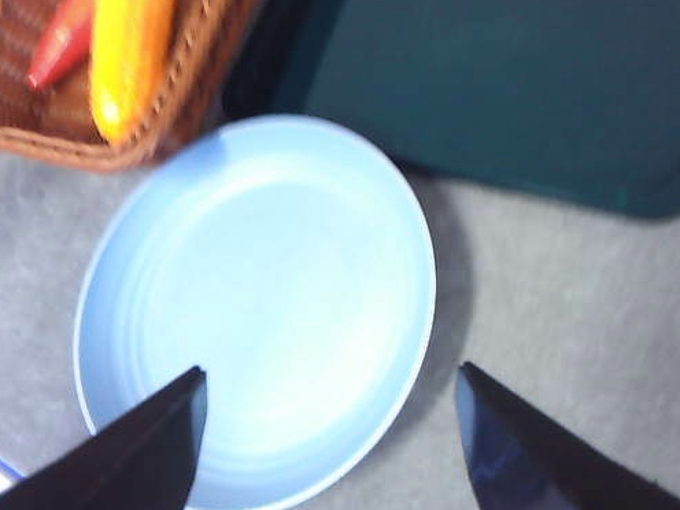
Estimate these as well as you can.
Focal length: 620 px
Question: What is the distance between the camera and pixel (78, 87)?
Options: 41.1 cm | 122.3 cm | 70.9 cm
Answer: 41.1 cm

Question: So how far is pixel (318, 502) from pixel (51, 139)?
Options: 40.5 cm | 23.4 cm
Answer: 23.4 cm

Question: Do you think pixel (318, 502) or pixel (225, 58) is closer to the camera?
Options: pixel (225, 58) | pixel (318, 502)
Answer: pixel (318, 502)

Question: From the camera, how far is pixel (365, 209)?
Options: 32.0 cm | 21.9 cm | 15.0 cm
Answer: 32.0 cm

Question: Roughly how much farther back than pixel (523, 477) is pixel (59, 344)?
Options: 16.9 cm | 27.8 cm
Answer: 27.8 cm

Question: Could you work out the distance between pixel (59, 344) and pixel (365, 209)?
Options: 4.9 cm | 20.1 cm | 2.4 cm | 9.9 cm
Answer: 20.1 cm

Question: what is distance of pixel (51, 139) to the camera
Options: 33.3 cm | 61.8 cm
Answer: 33.3 cm

